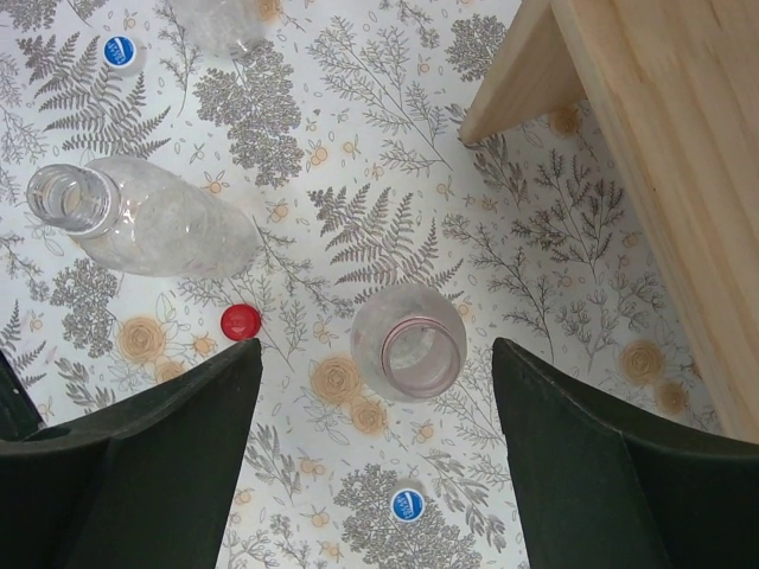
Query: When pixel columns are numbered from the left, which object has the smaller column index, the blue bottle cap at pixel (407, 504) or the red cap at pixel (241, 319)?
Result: the red cap
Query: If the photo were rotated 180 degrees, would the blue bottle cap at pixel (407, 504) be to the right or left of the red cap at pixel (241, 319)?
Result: left
